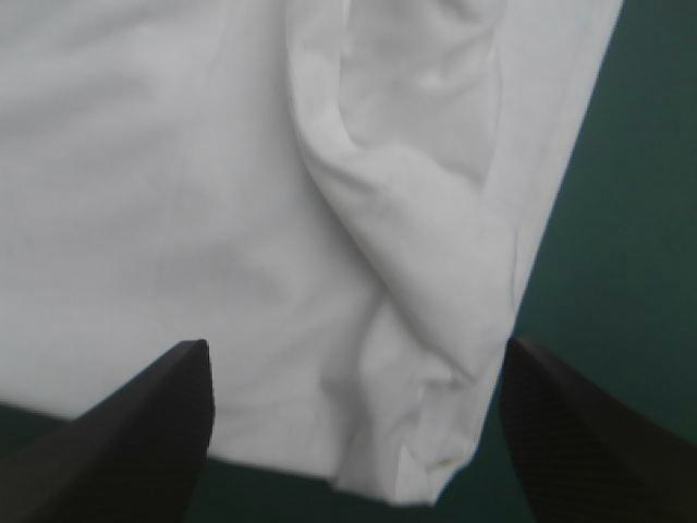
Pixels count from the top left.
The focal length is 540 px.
depth from camera for the point near (426,218)
Measure in centimetres. Leave out the unit. -> 22
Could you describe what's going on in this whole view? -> A piece of white fabric lies on a dark green surface, with part of it folded and bunched up toward the right. Two dark gripper fingers reach in from the lower left and lower right. Nothing else is plainly visible in the scene.
Estimate how far from the lens the point at (98,234) is. Measure in centimetres. Leave out the unit. -> 23
What's the distance to the point at (526,172) from the camera position? Measure in centimetres. Leave out the unit. -> 22
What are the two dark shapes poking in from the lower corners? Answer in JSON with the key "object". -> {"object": "gripper fingers"}
How far does the camera sit from the point at (538,73)? Measure in centimetres. Leave out the unit. -> 22
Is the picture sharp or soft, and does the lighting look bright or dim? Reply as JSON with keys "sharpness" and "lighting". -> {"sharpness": "soft", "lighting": "dim"}
